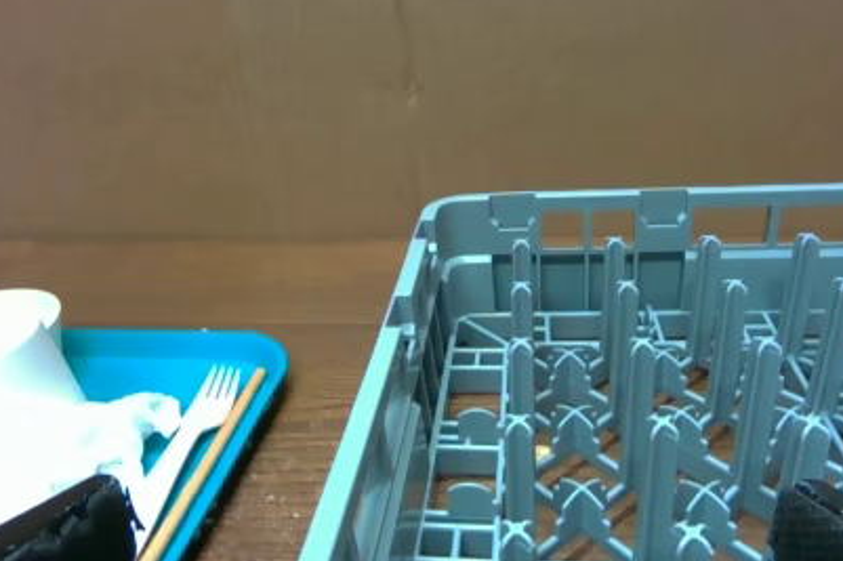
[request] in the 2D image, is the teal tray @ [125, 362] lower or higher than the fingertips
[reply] higher
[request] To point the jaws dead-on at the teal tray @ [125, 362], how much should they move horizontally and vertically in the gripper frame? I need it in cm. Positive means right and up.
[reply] [-23.0, -18.7]
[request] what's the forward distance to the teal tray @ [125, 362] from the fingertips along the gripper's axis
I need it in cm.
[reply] 32.8
